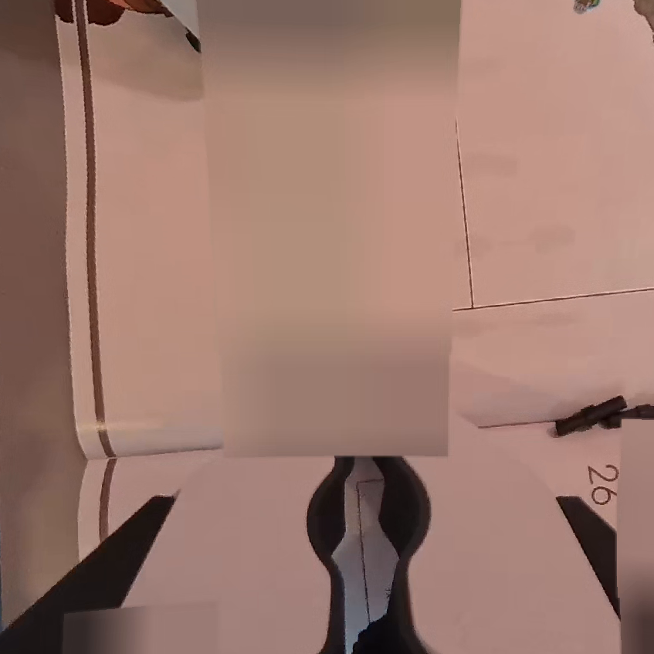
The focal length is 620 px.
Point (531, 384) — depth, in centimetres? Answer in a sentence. I'd estimate 14.2 centimetres.
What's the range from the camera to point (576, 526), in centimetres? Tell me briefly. 8.3 centimetres.
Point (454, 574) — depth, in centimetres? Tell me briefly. 7.5 centimetres from the camera.
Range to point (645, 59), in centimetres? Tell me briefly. Depth: 15.6 centimetres.
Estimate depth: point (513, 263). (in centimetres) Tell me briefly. Approximately 15.0 centimetres.
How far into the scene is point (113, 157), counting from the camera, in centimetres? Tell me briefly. Around 17.5 centimetres.
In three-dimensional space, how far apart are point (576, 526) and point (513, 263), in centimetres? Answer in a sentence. It comes to 8.0 centimetres.
